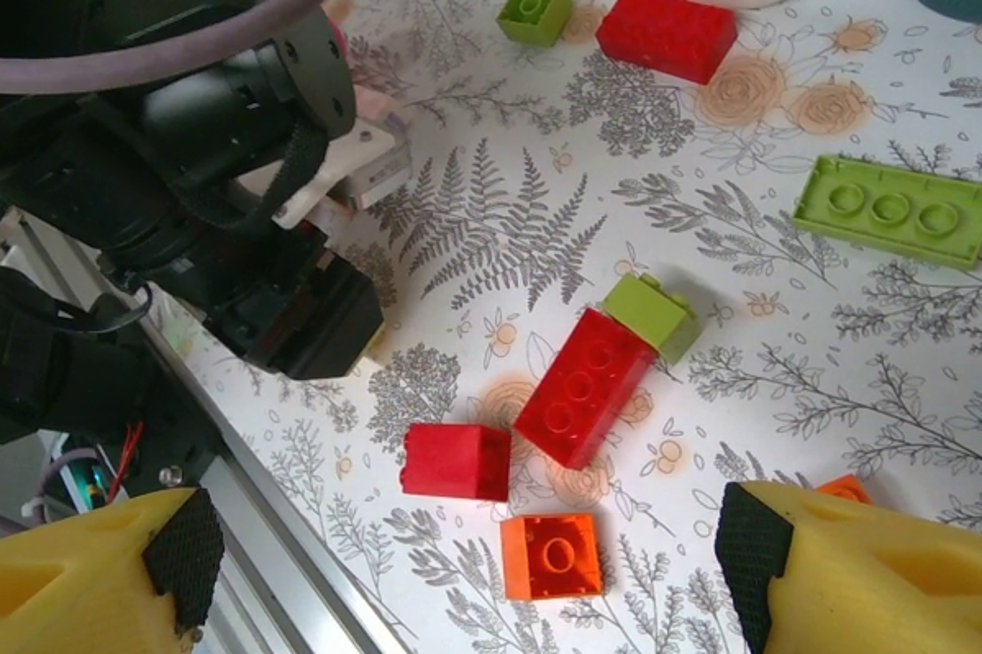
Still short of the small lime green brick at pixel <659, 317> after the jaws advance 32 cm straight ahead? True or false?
false
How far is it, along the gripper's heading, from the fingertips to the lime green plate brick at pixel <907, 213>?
16.2 cm
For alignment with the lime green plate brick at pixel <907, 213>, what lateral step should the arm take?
right by 17.3 cm
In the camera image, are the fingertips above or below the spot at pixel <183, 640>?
above
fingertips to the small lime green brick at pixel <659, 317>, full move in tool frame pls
right by 8.0 cm; down by 5.5 cm; forward by 15.7 cm
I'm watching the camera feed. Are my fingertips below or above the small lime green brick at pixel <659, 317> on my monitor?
below
